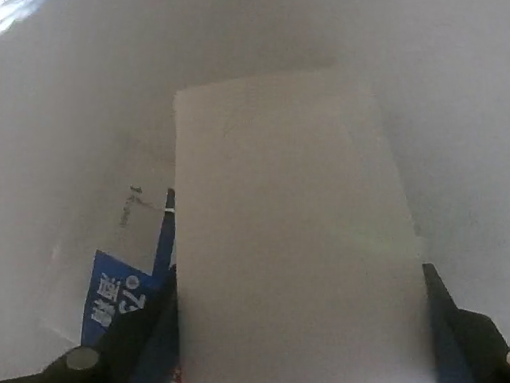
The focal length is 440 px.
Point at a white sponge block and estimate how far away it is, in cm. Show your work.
Pixel: (296, 258)
Edge pixels: (175, 257), (420, 241)
Apparent span = sqrt((420 - 175)**2 + (257 - 241)**2) = 246 px
Physical span ~ 6.5 cm
Distance = focal length * physical span / apparent span = 440 * 6.5 / 246 = 11.6 cm
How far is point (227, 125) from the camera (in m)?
0.133
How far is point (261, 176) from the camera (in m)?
0.123
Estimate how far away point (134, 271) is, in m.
0.122
